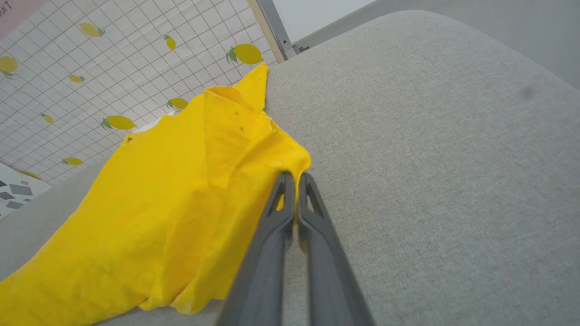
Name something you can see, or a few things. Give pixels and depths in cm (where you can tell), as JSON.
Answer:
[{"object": "garment", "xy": [165, 212]}, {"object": "lemon-print wall", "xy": [89, 76], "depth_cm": 82.1}]

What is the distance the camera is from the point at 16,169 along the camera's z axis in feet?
3.419

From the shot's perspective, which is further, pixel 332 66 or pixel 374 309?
pixel 332 66

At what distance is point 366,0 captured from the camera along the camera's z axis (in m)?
0.974

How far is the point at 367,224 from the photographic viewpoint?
21.4cm

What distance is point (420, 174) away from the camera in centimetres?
22.4

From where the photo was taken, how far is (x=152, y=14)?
2.383 ft

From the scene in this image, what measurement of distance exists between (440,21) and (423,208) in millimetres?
305

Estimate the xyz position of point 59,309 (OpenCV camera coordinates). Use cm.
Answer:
(-23.3, 14.9, 23.9)

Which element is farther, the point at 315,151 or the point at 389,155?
the point at 315,151

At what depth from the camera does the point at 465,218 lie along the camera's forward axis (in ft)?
0.635

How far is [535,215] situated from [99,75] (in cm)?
111.5

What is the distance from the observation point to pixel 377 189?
0.747ft

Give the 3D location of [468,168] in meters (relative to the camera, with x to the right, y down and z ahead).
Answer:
(0.154, 0.005, 0.214)

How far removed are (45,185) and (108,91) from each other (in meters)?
0.698

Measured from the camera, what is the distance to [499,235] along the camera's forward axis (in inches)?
7.12

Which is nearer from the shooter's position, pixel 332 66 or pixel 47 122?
pixel 332 66

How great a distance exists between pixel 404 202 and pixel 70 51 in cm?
104.1
